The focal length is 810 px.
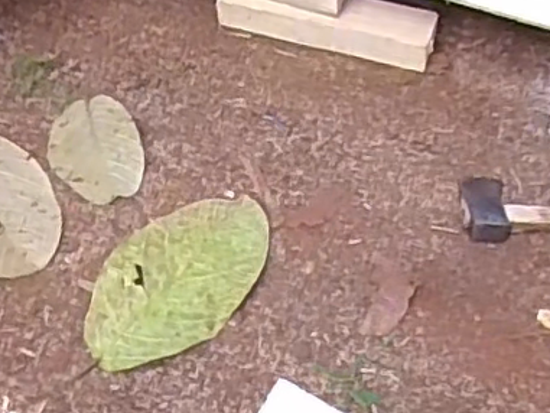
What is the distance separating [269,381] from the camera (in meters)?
0.622

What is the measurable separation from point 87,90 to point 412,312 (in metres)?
0.411

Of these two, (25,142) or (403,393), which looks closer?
(403,393)

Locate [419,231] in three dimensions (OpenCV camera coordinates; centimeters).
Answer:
(12.7, 2.2, 70.5)

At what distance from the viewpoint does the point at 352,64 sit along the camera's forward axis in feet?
2.773

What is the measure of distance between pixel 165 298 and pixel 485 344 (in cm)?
26.0

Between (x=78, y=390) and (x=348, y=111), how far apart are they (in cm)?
37.5

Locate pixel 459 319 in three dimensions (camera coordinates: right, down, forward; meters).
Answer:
(0.150, 0.092, 0.650)

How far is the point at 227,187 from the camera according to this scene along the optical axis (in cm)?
74.6

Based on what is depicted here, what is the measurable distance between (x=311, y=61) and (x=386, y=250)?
25.2 cm

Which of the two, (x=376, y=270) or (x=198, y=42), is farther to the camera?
(x=198, y=42)

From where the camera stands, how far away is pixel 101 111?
2.626 ft

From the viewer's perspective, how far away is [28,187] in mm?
741

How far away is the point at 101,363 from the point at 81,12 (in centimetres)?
45.1

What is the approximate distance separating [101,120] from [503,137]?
15.45 inches

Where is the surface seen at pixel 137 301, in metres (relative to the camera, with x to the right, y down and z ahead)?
(-0.111, 0.077, 0.655)

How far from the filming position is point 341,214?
2.367 ft

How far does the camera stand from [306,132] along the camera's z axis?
78.9 centimetres

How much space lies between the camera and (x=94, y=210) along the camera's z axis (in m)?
0.731

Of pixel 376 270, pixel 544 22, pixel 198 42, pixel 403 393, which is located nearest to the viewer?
pixel 403 393

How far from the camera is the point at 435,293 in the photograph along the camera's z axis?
665 mm

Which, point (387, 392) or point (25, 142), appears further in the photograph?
point (25, 142)

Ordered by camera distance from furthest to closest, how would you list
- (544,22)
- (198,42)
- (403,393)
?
1. (198,42)
2. (544,22)
3. (403,393)
